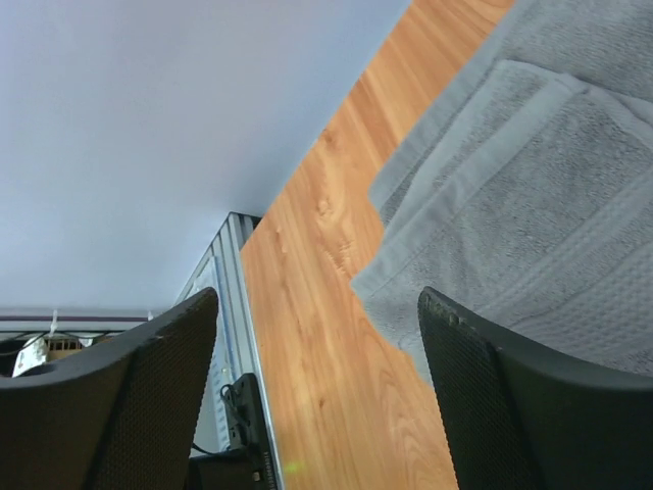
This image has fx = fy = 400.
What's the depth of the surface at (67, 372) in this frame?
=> Approximately 0.072 m.
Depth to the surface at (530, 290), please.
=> Looks like 0.190 m.
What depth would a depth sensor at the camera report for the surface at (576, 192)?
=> About 0.178 m.
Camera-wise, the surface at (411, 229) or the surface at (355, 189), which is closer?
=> The surface at (411, 229), I think.
